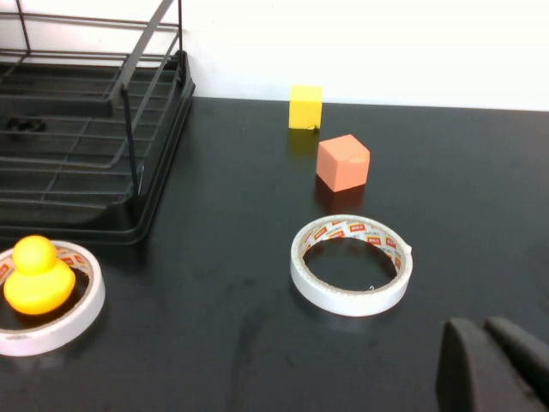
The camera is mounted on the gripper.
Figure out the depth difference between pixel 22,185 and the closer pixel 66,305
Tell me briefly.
9.2 cm farther.
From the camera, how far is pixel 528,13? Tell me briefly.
I'd say 58.5 cm.
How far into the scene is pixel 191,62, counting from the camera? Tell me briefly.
Depth: 63.2 cm.
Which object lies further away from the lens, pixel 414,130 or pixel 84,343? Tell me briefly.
Pixel 414,130 lies farther out.
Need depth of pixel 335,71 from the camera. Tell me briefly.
Around 63.1 cm.
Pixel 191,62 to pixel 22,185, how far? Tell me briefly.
26.1 cm
